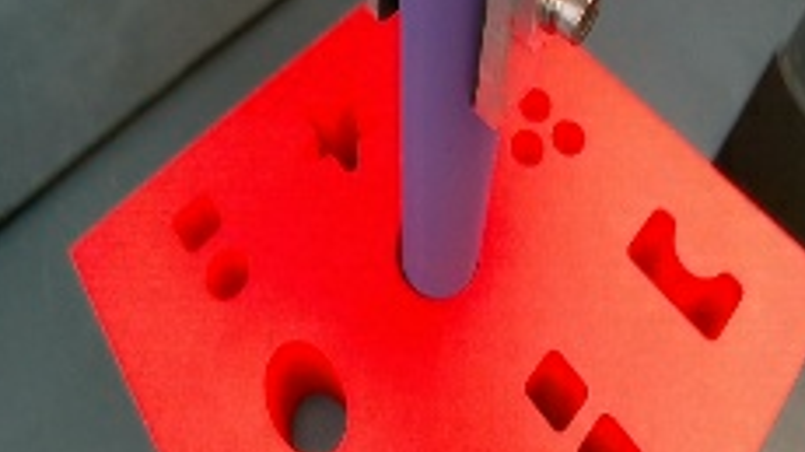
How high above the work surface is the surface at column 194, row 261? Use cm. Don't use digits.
Five centimetres

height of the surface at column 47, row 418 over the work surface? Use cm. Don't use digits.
Zero centimetres

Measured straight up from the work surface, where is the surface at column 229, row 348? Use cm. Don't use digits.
Five centimetres

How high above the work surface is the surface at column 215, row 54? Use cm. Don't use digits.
Zero centimetres

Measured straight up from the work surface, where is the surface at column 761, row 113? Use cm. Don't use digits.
Five centimetres

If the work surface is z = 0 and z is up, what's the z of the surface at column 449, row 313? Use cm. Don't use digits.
Five centimetres

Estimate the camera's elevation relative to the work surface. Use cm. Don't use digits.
Twenty-six centimetres

